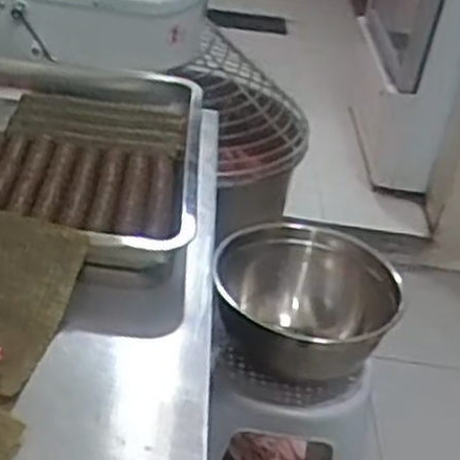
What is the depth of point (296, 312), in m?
1.197
